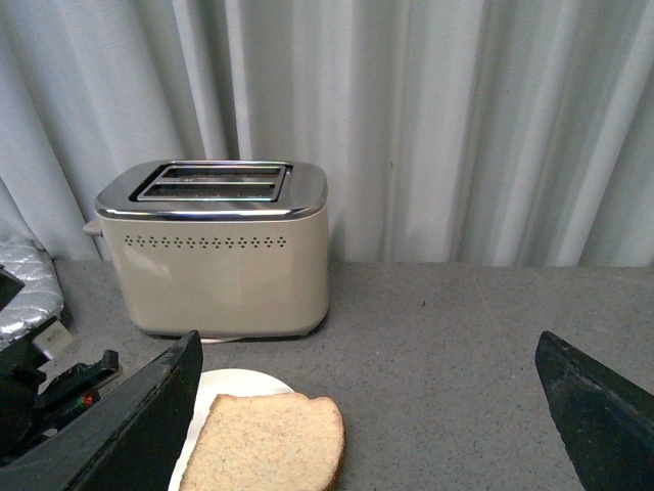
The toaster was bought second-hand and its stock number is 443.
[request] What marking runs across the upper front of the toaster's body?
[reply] A band of small dark holes or dots runs across it.
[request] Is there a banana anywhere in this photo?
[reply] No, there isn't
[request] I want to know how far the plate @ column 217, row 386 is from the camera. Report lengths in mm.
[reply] About 435 mm.
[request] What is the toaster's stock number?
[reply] The toaster's stock number is 443.
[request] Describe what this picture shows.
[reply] A cream and silver toaster stands on a grey surface in front of a pale curtain, with a slice of bread on a white plate nearby and dark gripper parts at the edges.
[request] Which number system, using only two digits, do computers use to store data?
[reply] Binary
